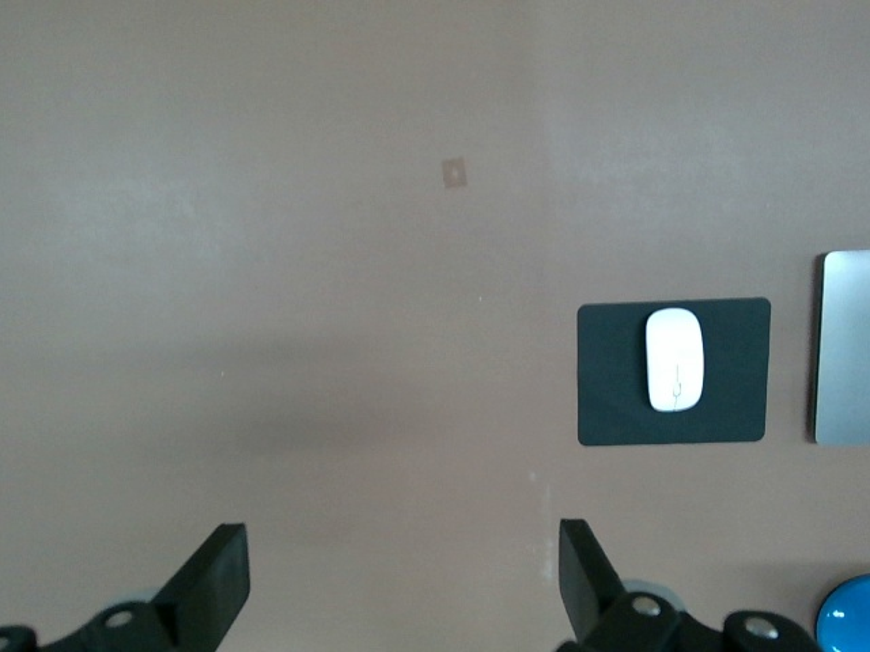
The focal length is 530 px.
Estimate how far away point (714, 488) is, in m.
0.59
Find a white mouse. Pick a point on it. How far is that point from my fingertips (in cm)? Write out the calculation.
Where the fingertips would meet: pixel (406, 531), depth ≈ 16.4 cm
White mouse: pixel (674, 342), depth ≈ 55.0 cm
Ahead = object depth - fingertip depth = 55.0 - 16.4 = 38.6 cm
Right of the fingertips ≈ 25.7 cm
Down from the fingertips ≈ -5.1 cm
Total distance = sqrt(ahead^2 + right^2 + down^2) = sqrt(38.6^2 + 25.7^2 + (-5.1)^2) = 46.7 cm
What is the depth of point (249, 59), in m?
0.55
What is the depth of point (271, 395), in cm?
60.4
